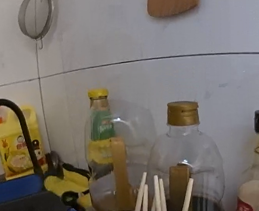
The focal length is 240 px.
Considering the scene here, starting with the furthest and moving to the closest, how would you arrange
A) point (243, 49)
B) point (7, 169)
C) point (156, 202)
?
point (7, 169), point (243, 49), point (156, 202)

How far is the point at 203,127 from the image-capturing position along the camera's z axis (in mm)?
337

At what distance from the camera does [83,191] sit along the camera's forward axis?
0.547m

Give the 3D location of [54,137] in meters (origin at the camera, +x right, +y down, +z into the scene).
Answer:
(-0.248, 0.096, 0.752)

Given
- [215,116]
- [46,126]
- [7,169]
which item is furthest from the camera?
[46,126]

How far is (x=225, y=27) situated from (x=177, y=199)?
22.3 centimetres

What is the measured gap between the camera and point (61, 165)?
719 millimetres

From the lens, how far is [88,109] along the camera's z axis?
1.841 feet

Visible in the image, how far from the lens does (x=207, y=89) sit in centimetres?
32.3

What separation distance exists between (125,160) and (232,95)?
0.163 m

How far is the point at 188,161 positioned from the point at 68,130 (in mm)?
484

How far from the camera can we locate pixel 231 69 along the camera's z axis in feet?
0.955

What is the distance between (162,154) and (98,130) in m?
0.203

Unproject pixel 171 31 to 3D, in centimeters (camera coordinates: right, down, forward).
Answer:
(6.1, -11.4, 35.3)

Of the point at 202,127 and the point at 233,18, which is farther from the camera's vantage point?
the point at 202,127

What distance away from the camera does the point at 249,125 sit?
0.282 m

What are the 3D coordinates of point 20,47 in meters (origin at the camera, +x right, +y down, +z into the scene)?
(-0.362, -0.199, 0.720)

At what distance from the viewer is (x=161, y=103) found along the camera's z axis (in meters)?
0.390

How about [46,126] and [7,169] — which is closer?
[7,169]

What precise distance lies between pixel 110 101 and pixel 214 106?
9.16 inches

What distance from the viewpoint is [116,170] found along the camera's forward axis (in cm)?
29.4

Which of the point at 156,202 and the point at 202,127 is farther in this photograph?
the point at 202,127

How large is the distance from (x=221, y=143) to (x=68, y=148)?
19.26 inches
